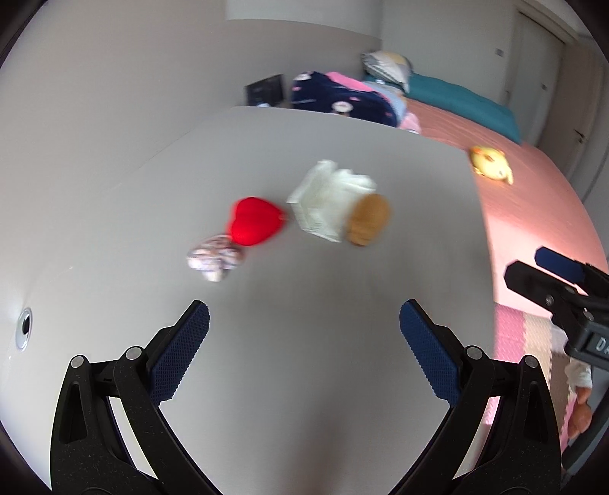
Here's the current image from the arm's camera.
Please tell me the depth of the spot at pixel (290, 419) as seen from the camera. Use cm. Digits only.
11.1

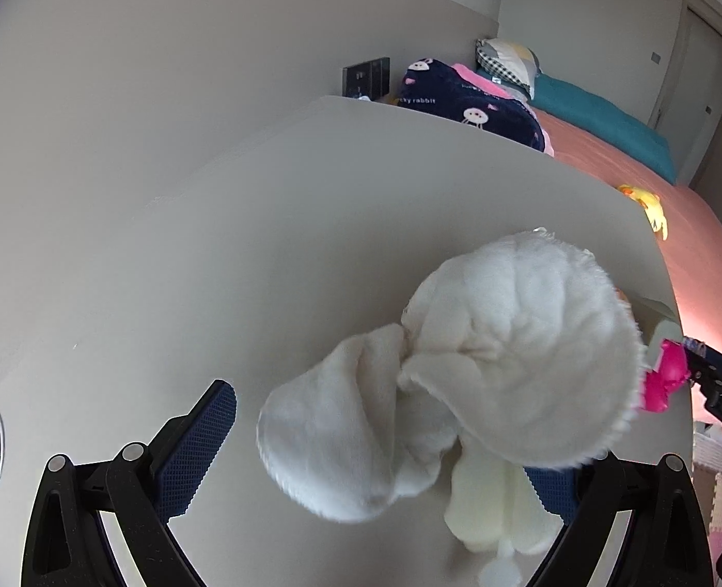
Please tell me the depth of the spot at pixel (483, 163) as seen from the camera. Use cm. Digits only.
29.6

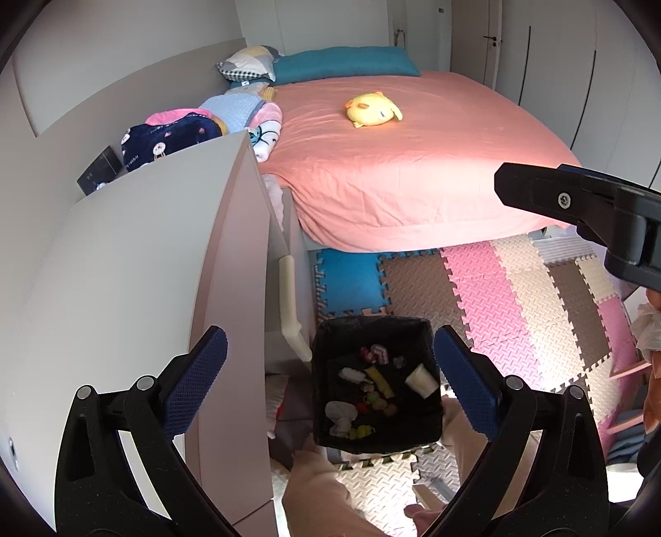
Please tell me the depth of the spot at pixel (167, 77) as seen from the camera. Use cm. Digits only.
69.2

